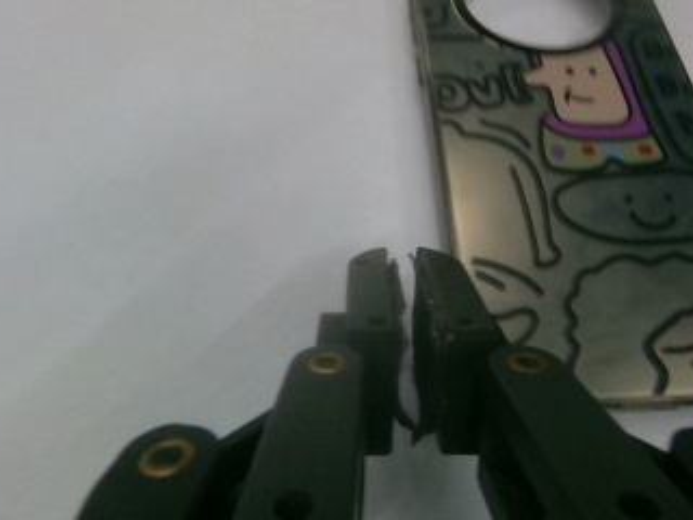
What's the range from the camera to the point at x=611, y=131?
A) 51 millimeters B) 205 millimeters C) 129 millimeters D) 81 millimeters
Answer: C) 129 millimeters
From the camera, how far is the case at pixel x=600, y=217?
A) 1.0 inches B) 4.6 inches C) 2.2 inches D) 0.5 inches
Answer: B) 4.6 inches
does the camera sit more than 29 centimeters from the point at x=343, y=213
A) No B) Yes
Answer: A) No
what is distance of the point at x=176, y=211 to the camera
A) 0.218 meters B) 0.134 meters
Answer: B) 0.134 meters
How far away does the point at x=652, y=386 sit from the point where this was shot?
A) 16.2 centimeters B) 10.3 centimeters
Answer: B) 10.3 centimeters
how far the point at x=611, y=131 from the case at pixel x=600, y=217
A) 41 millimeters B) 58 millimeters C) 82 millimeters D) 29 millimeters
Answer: D) 29 millimeters
